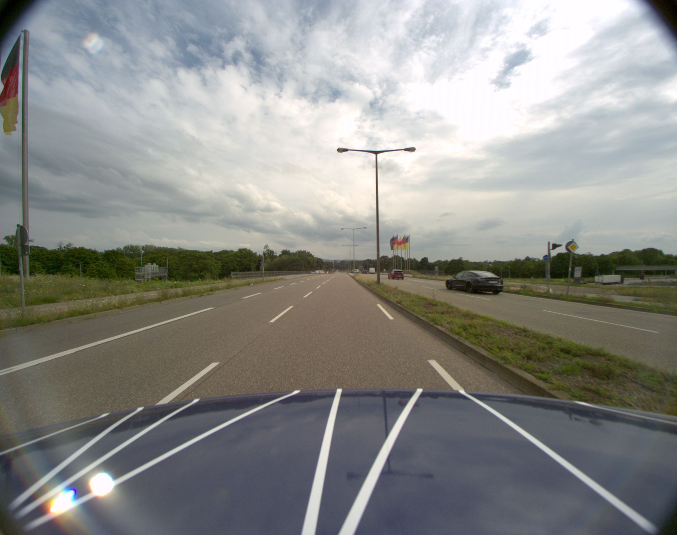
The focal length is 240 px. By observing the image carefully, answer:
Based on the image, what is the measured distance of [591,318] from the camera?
792 centimetres

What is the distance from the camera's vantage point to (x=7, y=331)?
6716 mm

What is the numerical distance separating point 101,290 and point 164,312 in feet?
27.1

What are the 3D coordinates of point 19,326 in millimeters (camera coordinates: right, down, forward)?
(-9414, 1671, 6998)

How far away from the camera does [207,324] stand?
7608 mm

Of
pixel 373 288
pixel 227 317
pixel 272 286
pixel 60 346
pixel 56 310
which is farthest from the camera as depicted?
pixel 272 286

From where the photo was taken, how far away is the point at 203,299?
14.1 metres

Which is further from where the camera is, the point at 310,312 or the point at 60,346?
the point at 310,312

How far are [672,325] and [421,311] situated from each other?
7.47 meters

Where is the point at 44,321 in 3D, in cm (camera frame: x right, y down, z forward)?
(-935, 163, 753)

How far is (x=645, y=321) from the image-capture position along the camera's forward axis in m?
7.43

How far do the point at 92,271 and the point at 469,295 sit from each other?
343 feet

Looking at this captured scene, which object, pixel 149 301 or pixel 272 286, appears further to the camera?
pixel 272 286

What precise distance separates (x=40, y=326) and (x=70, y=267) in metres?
102

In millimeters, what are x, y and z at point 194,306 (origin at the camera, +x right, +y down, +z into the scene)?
(-7066, 1764, 11529)

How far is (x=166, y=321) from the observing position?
827 cm

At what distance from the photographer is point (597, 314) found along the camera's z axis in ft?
28.6

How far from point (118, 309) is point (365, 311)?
10.2 meters

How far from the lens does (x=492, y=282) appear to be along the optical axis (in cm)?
1295

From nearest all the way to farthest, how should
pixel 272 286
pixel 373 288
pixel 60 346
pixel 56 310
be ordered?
pixel 60 346 < pixel 56 310 < pixel 373 288 < pixel 272 286

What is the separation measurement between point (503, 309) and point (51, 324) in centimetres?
1565

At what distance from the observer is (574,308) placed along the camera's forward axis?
9898mm

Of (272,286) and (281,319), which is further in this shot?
(272,286)
